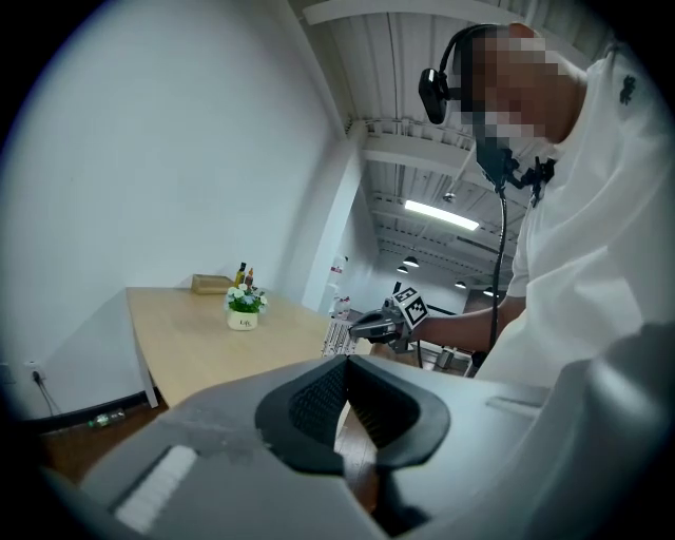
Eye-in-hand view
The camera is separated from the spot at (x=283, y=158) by 1057 millimetres.
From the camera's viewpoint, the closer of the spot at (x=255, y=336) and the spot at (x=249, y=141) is the spot at (x=255, y=336).
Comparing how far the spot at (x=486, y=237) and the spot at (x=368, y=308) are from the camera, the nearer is the spot at (x=486, y=237).
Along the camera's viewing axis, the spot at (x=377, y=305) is 4387 millimetres out.
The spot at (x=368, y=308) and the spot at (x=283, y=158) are 4081 millimetres apart.
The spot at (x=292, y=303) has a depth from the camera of 1199 millimetres.
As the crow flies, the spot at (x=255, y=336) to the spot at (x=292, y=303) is 631 millimetres.
